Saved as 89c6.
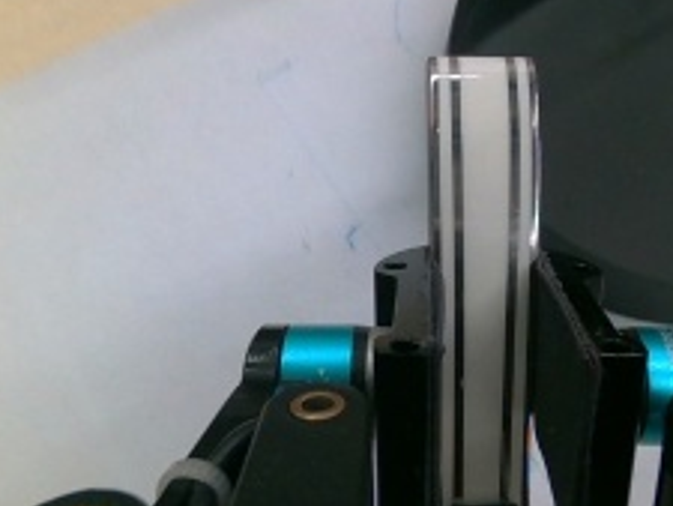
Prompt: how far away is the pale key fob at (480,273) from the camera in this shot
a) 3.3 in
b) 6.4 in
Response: a

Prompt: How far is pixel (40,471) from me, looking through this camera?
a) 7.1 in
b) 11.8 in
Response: a

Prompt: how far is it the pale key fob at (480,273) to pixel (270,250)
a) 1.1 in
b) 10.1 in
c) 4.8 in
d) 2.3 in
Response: c

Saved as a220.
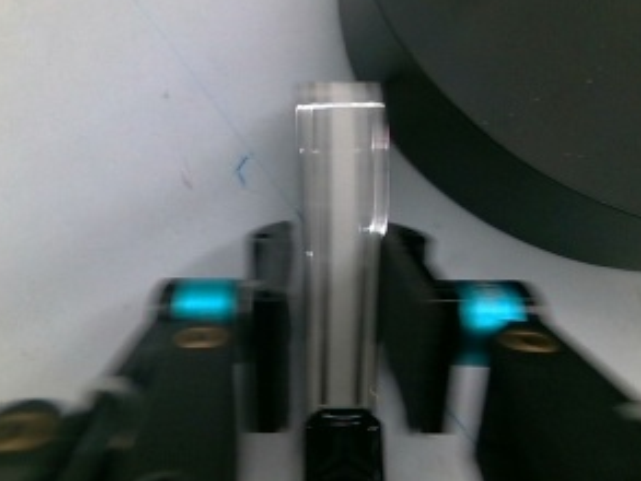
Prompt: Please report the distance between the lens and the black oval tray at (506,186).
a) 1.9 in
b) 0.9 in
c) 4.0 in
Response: c

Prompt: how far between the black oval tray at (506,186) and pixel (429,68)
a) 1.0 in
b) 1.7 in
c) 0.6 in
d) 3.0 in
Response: b

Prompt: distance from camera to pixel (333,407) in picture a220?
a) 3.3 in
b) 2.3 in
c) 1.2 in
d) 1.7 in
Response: a

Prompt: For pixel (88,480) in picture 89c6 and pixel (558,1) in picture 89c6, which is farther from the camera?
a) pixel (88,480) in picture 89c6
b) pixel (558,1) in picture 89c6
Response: b

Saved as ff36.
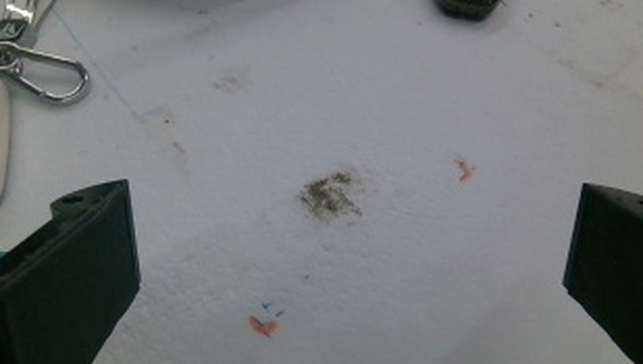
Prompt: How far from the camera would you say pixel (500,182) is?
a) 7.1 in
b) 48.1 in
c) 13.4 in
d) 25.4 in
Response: a

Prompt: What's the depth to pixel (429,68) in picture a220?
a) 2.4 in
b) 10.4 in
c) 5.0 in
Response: c

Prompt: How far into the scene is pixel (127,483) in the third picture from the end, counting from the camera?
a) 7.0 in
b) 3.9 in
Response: a

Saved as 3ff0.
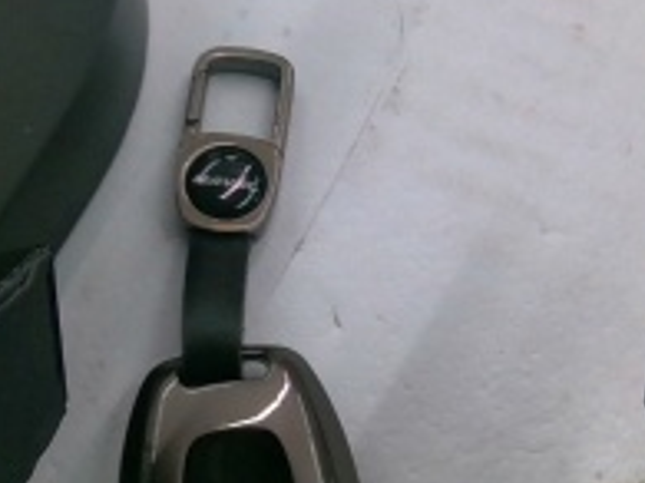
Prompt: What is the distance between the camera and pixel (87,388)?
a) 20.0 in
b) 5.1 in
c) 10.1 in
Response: b

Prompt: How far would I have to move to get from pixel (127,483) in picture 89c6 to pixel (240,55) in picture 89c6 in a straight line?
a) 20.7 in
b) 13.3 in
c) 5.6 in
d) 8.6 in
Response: c

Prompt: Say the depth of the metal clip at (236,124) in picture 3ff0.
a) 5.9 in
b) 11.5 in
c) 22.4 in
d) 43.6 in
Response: a

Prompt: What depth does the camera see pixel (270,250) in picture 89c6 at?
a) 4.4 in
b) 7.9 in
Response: b

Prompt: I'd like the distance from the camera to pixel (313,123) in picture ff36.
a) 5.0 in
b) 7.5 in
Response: b

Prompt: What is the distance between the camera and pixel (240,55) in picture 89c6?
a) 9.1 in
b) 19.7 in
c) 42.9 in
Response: a

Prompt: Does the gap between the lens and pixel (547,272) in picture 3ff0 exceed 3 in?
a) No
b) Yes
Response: b

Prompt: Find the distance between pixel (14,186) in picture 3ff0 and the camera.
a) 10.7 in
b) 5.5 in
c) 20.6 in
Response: b

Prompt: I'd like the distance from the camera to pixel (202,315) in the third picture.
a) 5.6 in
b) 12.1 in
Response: a

